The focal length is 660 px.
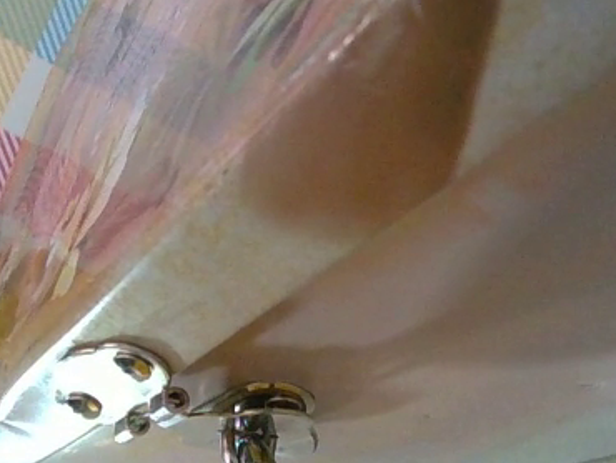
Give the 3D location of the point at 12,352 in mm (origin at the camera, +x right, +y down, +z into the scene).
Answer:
(-43, 17, 91)

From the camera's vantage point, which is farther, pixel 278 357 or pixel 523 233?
pixel 278 357

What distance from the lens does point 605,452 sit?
4.14 inches

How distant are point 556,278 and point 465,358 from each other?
0.73 inches

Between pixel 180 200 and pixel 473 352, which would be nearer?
pixel 180 200

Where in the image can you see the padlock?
(263, 443)

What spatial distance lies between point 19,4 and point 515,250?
0.74 metres

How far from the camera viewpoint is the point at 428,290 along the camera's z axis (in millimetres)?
67

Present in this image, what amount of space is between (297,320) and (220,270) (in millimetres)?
15

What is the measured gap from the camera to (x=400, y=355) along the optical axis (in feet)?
0.26

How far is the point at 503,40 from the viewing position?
4.4cm

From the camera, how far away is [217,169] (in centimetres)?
5.3

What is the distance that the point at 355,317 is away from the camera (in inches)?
2.83

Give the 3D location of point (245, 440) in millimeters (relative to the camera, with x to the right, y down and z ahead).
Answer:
(-8, 28, 87)

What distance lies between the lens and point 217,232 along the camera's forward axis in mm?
58

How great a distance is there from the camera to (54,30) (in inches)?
27.76
